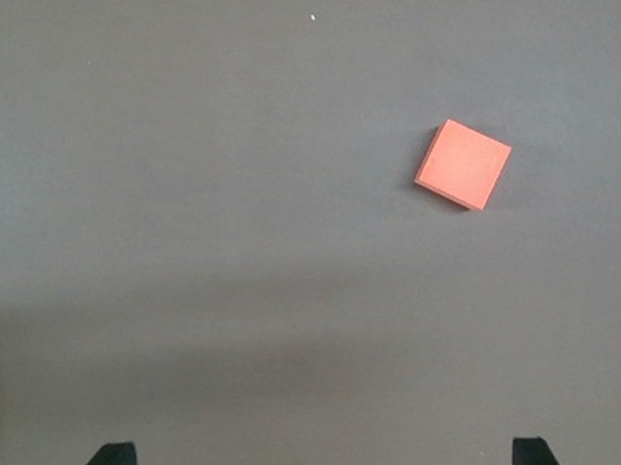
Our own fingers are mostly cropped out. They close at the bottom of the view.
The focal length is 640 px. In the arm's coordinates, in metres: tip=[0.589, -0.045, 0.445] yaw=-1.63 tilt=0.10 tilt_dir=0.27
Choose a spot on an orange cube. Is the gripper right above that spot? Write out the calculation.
Orange cube: at (464, 166)
Going straight down, the gripper lands at: (367, 273)
Gap right in the image ≈ 0.086 m
Gap up in the image ≈ 0.098 m
Image right, in the arm's axes = (cos(yaw), sin(yaw)) = (cos(-1.63), sin(-1.63)) = (-0.059, -0.998)
Image up, in the arm's axes = (-sin(yaw), cos(yaw)) = (0.998, -0.059)
Move = gap right × image right + gap up × image up = 0.086 × (-0.059, -0.998) + 0.098 × (0.998, -0.059) = (0.093, -0.092) m
Goal = tip + move = (0.589, -0.045) + (0.093, -0.092) = (0.682, -0.137) m
Distance to move = √(0.093² + (-0.092)²) = 0.131 m
Lined up (within 0.02 m)? 0.131 ≥ 0.02, so no
